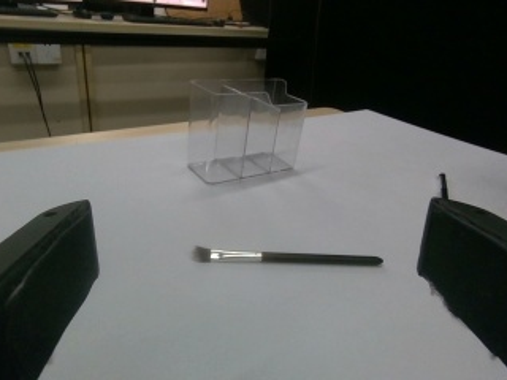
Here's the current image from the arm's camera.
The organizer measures 0.132 m across.
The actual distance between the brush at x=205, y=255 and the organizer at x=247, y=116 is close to 0.159 m.
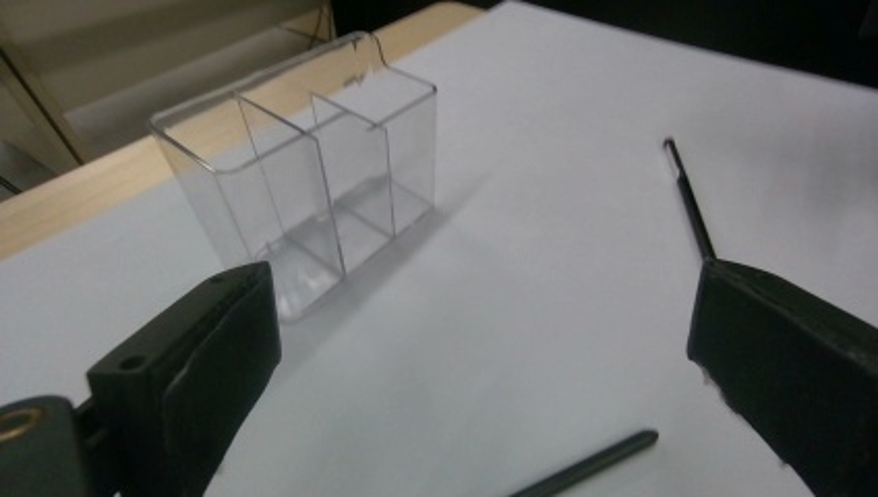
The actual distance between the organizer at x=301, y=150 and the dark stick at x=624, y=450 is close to 0.188 m.
